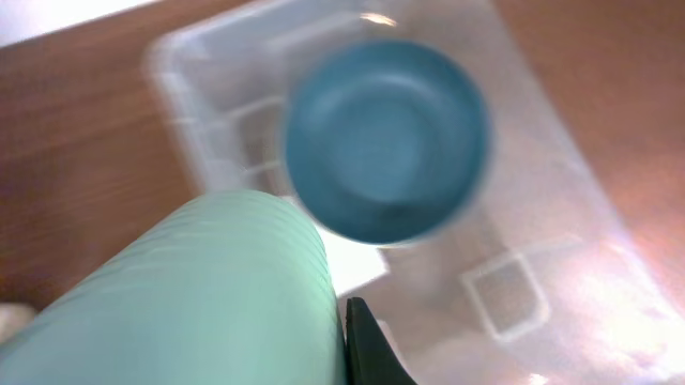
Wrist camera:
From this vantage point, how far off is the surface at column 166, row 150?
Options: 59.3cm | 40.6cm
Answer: 40.6cm
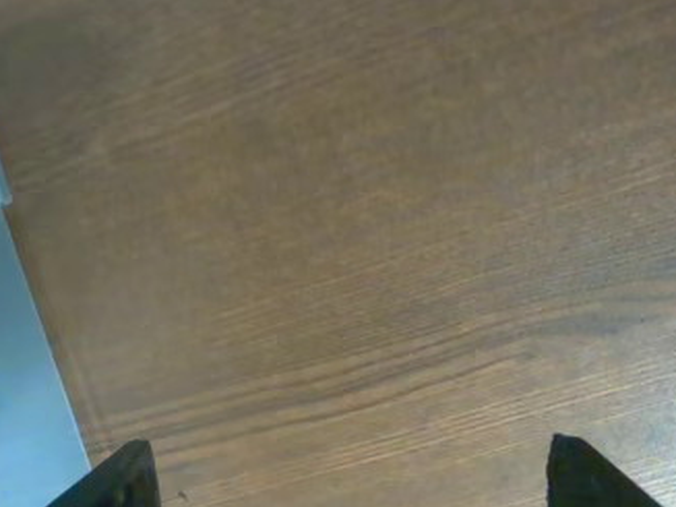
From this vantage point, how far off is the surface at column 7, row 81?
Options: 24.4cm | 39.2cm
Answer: 39.2cm
